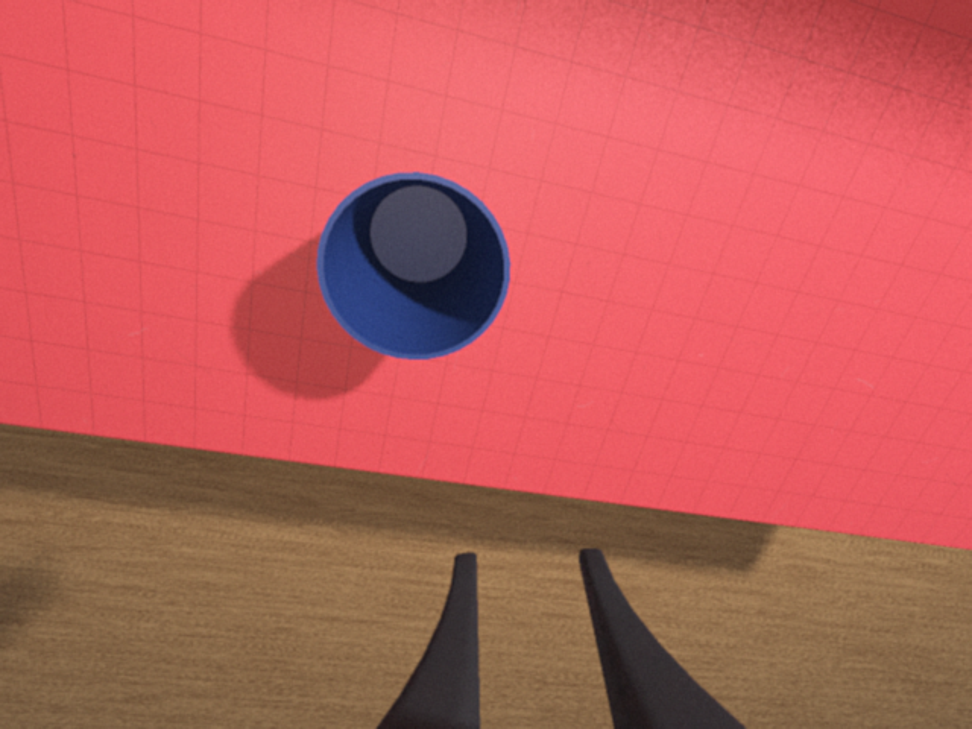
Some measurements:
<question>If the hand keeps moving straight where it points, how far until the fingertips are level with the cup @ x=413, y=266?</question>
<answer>Still 0.249 metres.</answer>
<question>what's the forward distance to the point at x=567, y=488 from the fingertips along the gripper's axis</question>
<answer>I'd say 0.257 metres.</answer>
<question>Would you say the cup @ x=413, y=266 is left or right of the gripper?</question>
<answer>From what I can see, left.</answer>
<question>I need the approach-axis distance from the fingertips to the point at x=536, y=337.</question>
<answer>Estimated 0.257 metres.</answer>
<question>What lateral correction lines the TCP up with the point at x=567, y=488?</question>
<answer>Around 0.062 metres to the right.</answer>
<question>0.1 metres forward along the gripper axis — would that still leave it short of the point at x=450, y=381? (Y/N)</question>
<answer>Y.</answer>
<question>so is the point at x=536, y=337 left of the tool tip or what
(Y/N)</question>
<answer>N.</answer>
